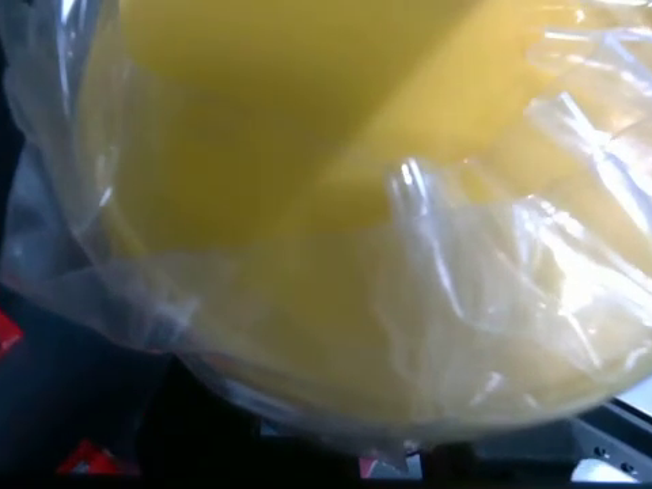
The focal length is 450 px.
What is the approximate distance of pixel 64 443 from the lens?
301 millimetres

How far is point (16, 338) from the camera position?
329 millimetres

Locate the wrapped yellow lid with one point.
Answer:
(376,204)

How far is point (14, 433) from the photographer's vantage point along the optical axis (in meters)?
0.298

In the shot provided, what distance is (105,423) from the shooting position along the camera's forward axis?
1.018 ft

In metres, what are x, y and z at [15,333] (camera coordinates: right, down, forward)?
(-0.240, 0.069, 0.325)

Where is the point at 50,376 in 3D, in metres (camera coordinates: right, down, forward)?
(-0.209, 0.101, 0.321)

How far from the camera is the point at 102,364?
0.333 meters

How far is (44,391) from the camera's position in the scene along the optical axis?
0.315 m

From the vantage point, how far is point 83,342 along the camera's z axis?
340 millimetres

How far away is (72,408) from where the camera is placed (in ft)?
1.025
